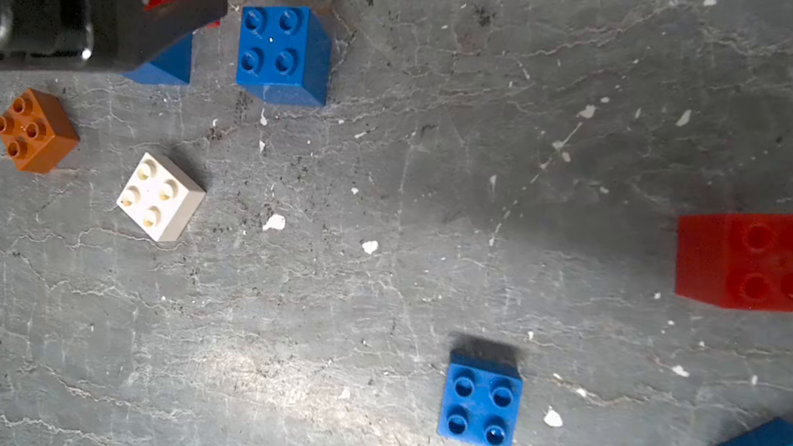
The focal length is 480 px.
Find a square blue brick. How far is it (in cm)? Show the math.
Pixel: (482, 391)
Edges: (472, 443), (489, 362)
Size in the image = sqrt((489 - 472)^2 + (443 - 362)^2) = 83 px
Real size ≈ 3.4 cm
Distance from the camera = focal length * real size / size in the image = 480 * 3.4 / 83 = 19.7 cm
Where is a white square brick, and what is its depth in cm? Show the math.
Pixel: (163, 197)
Edges: (129, 179), (189, 218)
Size in the image = sqrt((189 - 129)^2 + (218 - 179)^2) = 72 px
Real size ≈ 3.6 cm
Distance from the camera = focal length * real size / size in the image = 480 * 3.6 / 72 = 24.0 cm
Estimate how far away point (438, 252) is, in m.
0.233
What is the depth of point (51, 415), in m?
0.294
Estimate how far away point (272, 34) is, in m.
0.211
